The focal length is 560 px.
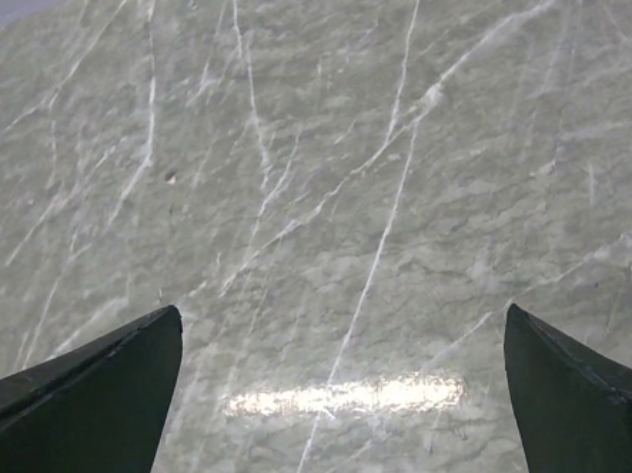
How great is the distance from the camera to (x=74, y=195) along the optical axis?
0.545 meters

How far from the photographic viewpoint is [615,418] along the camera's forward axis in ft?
0.258

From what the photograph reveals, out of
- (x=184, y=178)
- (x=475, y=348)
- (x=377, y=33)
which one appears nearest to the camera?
(x=475, y=348)

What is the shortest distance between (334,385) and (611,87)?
0.260m

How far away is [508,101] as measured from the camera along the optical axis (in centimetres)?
37.4

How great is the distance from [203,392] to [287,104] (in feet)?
0.770

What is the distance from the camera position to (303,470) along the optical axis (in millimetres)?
345

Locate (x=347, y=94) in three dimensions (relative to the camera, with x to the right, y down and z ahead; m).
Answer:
(0.025, -0.111, 0.441)

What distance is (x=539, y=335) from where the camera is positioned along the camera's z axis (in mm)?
115

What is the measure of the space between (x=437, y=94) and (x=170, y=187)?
237 millimetres

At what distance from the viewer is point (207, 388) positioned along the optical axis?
0.400 metres

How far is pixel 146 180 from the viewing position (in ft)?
1.666

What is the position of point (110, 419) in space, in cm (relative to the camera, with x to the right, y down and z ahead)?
(-4.0, 3.6, 11.0)

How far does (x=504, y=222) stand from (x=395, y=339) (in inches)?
3.95

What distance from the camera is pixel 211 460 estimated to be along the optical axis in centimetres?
37.7

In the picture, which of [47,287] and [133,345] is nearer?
[133,345]

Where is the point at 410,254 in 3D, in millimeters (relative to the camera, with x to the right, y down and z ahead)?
(62, 12, 366)

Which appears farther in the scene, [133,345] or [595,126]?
[595,126]

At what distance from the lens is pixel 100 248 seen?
503mm

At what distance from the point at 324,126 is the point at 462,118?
0.358 feet

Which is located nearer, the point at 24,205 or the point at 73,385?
the point at 73,385

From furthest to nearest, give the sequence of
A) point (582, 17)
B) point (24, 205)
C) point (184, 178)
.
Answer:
point (24, 205) > point (184, 178) > point (582, 17)

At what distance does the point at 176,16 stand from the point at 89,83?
0.382 feet
